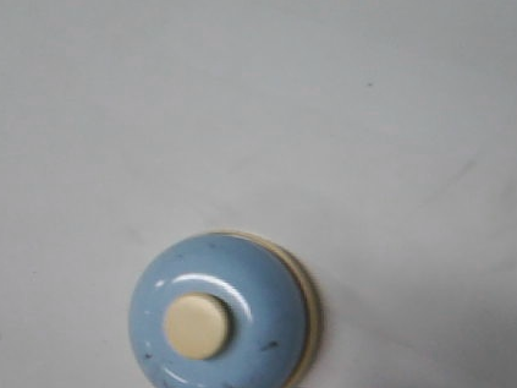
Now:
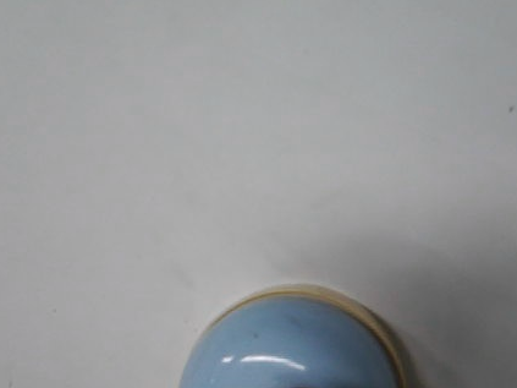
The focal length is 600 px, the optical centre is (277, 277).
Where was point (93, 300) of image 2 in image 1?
[62, 263]
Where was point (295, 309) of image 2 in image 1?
[212, 240]
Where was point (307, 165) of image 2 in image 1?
[223, 139]
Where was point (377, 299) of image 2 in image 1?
[287, 239]
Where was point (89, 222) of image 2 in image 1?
[55, 201]
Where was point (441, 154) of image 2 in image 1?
[326, 121]
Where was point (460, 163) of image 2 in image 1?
[340, 126]
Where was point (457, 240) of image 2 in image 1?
[344, 186]
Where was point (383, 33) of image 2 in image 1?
[272, 32]
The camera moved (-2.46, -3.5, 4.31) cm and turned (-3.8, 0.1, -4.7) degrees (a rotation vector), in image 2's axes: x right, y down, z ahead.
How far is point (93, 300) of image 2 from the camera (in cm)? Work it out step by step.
In image 1: (62, 263)
Lens distortion: small
With the camera's turn undone = (62, 263) rotated by (3.8, -0.1, 4.7) degrees = (63, 205)
Parallax in y = 205 − 300 = -95 px
Pixels from centre = 205 − 277 = -72 px
Depth = (focal length × move down − pixels from centre × move ahead) ÷ parallax = (600 × (-3.5) − (-72) × 4.31) ÷ (-95) = (-2100 − (-310.32)) ÷ (-95) = -1789.68 ÷ (-95) = 18.8 cm
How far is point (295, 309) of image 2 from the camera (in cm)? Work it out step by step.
In image 1: (212, 240)
Lens distortion: small
With the camera's turn undone = (212, 240) rotated by (3.8, -0.1, 4.7) degrees = (215, 195)
Parallax in y = 195 − 309 = -114 px
Pixels from centre = 195 − 277 = -82 px
Depth = (focal length × move down − pixels from centre × move ahead) ÷ parallax = (600 × (-3.5) − (-82) × 4.31) ÷ (-114) = (-2100 − (-353.42)) ÷ (-114) = -1746.58 ÷ (-114) = 15.3 cm
